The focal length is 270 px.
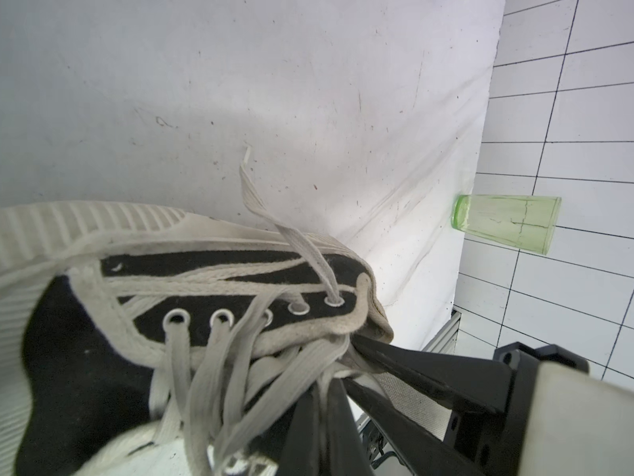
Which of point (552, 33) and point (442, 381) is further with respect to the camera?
point (552, 33)

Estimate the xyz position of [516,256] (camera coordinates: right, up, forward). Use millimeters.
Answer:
(403, -35, 541)

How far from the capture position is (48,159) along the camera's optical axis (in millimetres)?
108

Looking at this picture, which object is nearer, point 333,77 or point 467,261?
point 333,77

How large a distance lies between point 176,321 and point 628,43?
2.238ft

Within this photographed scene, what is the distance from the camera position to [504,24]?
50.4 cm

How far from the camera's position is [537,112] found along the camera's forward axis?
0.49 meters

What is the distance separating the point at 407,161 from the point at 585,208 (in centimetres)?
38.2

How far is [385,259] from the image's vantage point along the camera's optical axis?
0.33m

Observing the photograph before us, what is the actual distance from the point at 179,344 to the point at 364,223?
22.7cm

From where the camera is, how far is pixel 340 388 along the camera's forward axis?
0.08 metres

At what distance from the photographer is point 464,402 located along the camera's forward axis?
0.12 meters

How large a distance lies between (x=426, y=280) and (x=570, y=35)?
454 millimetres

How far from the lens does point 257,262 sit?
11.4 cm

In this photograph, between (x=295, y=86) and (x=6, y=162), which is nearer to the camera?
(x=6, y=162)

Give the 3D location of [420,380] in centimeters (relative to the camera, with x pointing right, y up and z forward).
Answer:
(5.1, -6.6, 13.2)

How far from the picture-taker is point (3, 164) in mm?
99

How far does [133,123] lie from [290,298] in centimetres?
10.8

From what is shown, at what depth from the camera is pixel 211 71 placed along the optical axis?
14.6cm

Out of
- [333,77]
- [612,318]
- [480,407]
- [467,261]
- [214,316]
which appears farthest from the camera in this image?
[467,261]

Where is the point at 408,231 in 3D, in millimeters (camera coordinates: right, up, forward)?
(125, 8, 363)

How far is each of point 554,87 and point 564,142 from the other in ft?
0.30

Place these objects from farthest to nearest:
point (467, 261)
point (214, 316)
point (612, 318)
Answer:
point (467, 261) → point (612, 318) → point (214, 316)
